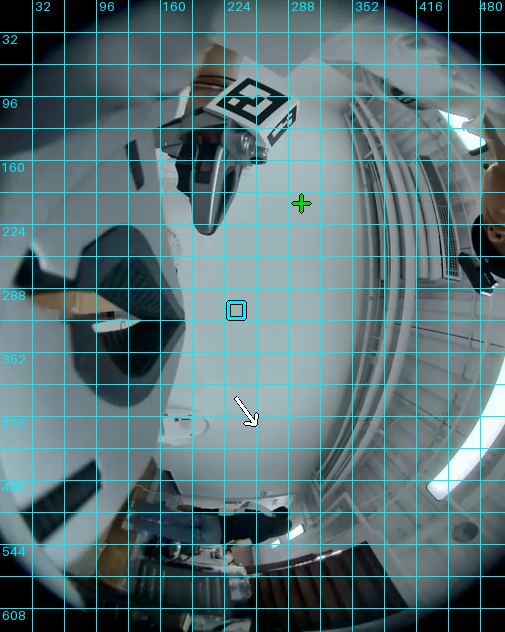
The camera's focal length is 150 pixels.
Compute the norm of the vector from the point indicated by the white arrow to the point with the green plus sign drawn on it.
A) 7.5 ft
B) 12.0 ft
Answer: A
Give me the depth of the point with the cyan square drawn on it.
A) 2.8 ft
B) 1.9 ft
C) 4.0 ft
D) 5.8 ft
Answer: C
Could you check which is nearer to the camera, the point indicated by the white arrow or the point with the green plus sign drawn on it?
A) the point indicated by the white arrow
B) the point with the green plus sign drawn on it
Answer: B
